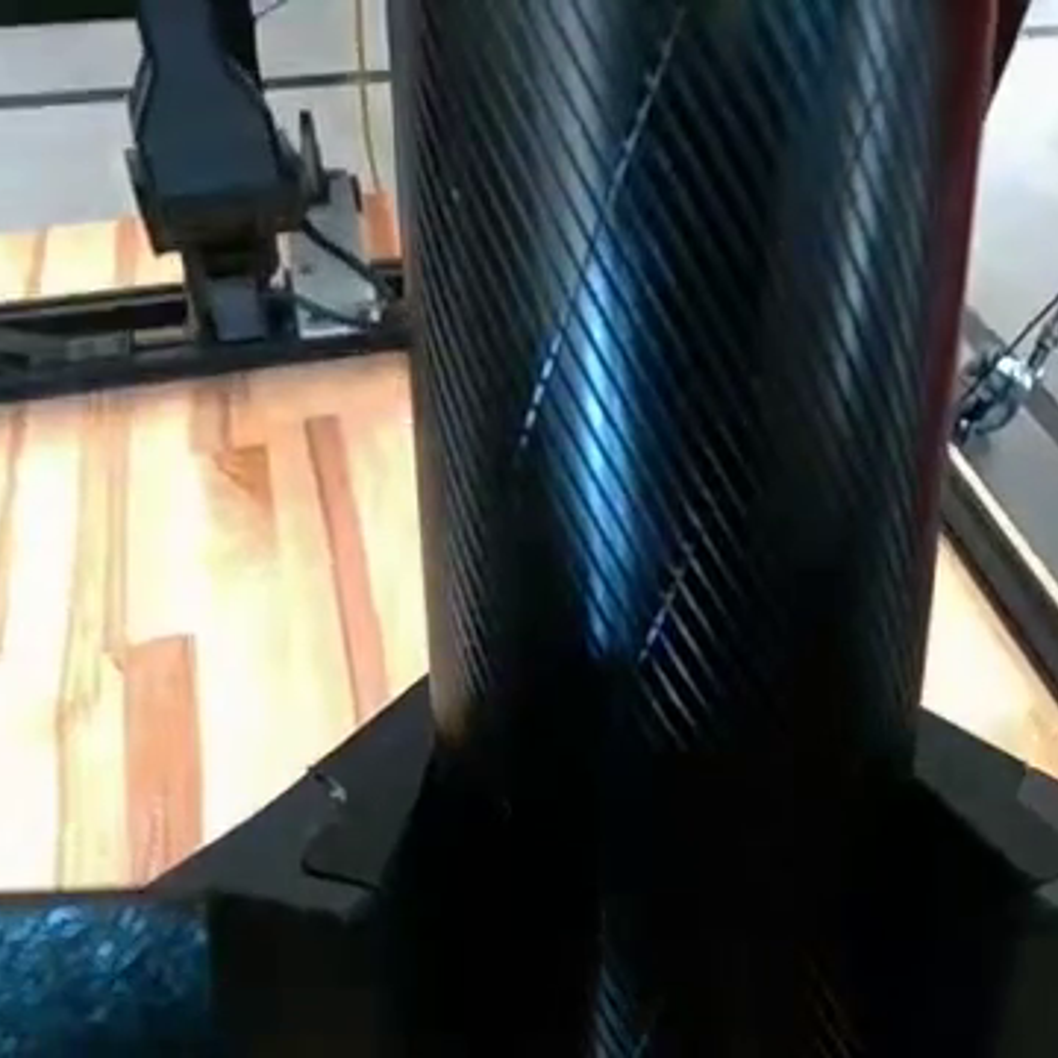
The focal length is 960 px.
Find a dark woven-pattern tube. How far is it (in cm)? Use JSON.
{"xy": [692, 163], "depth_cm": 5.4}
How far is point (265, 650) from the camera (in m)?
0.466
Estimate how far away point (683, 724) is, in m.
0.063
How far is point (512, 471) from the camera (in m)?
0.063
